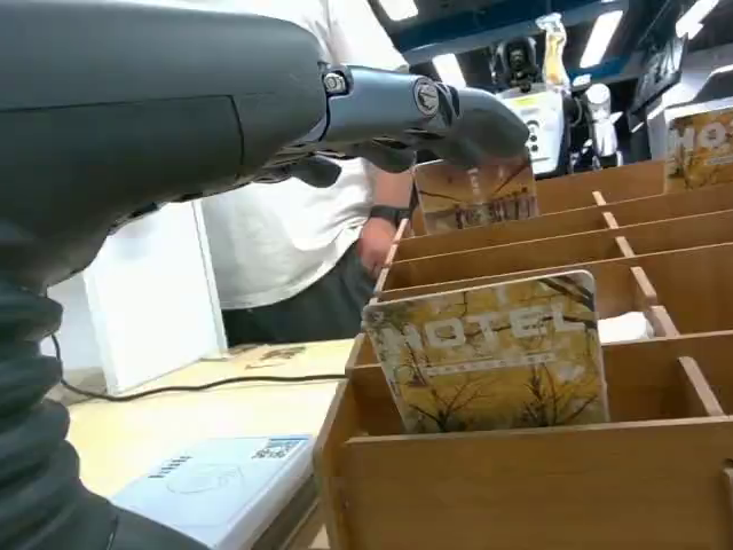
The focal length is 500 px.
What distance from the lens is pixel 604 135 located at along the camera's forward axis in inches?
80.88

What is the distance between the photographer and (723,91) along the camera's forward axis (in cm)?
723.7

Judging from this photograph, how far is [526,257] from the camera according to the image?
204mm

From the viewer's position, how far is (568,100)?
2.076m

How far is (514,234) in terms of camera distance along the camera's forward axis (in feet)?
0.764

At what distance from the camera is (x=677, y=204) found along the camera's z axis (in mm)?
216

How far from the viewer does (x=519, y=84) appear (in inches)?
84.04
